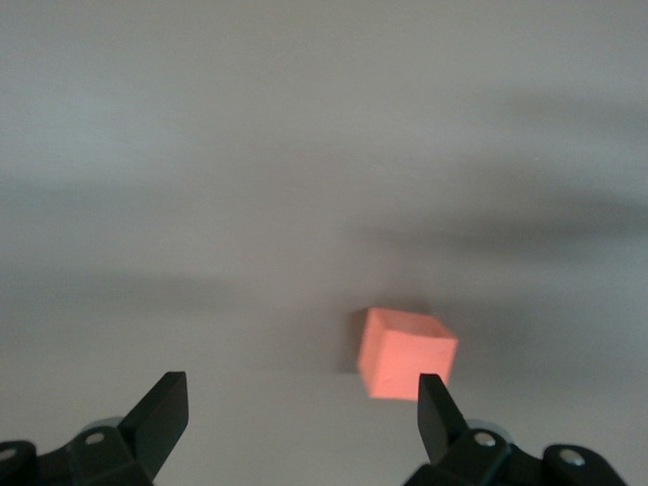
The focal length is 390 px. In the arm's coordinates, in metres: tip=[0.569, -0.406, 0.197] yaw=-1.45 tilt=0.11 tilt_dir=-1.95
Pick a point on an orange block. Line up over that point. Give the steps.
Orange block: pixel (406, 344)
Spot straight below the gripper: (294, 286)
Gap right in the image ≈ 0.087 m
Gap up in the image ≈ -0.040 m
Image right, in the arm's axes = (cos(yaw), sin(yaw)) = (cos(-1.45), sin(-1.45)) = (0.121, -0.993)
Image up, in the arm's axes = (-sin(yaw), cos(yaw)) = (0.993, 0.121)
Move = gap right × image right + gap up × image up = 0.087 × (0.121, -0.993) + (-0.040) × (0.993, 0.121) = (-0.029, -0.091) m
New position = tip + move = (0.569, -0.406) + (-0.029, -0.091) = (0.540, -0.497) m
Length of the move = √((-0.029)² + (-0.091)²) = 0.096 m
Already lined up (within 0.02 m)? 0.096 ≥ 0.02, so no
